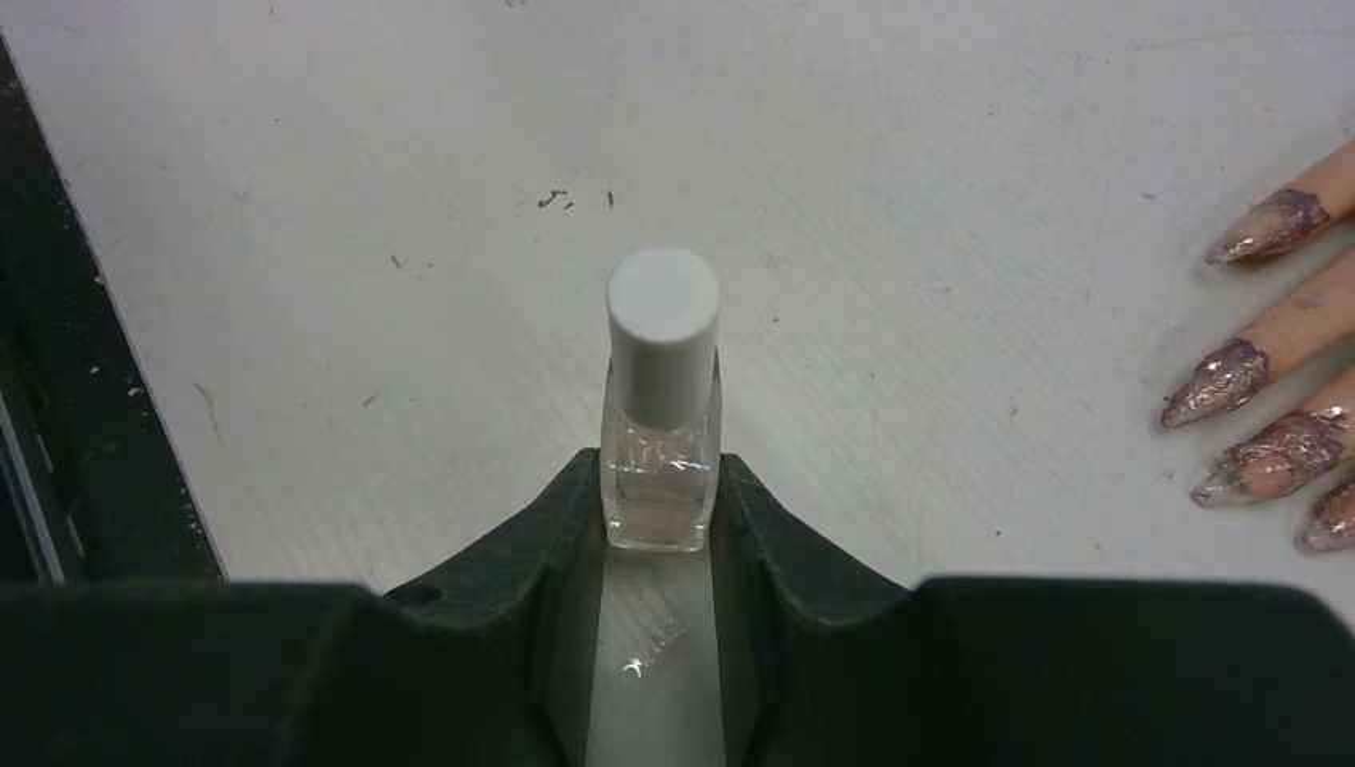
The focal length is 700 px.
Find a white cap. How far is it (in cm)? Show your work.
Location: (665, 283)
Opposite edges: (611, 338), (715, 338)
Size in pixels = 715 − 611 = 104 px
Actual size ≈ 1.4 cm
Distance from the camera = focal length × actual size ÷ size in pixels = 700 × 1.4 ÷ 104 = 9.4 cm
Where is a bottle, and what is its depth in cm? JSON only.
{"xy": [660, 403], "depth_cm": 10.3}
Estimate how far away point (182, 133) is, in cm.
19.3
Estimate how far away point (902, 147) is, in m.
0.207
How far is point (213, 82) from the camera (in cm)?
20.2
